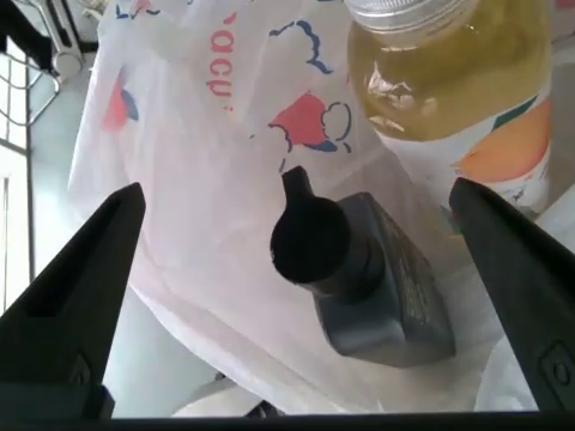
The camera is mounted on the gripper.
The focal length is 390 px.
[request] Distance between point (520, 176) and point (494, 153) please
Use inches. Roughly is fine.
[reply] 1 inch.
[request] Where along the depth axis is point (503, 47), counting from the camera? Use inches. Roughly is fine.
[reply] 5 inches.
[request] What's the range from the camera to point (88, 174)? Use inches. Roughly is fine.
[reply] 7 inches.
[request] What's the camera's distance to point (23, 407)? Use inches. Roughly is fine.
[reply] 2 inches.
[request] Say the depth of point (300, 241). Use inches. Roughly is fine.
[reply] 6 inches.
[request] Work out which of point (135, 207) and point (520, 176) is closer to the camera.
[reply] Point (135, 207).
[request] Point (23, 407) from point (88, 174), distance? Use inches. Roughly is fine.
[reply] 6 inches.
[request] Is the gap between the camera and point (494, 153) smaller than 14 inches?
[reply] Yes.
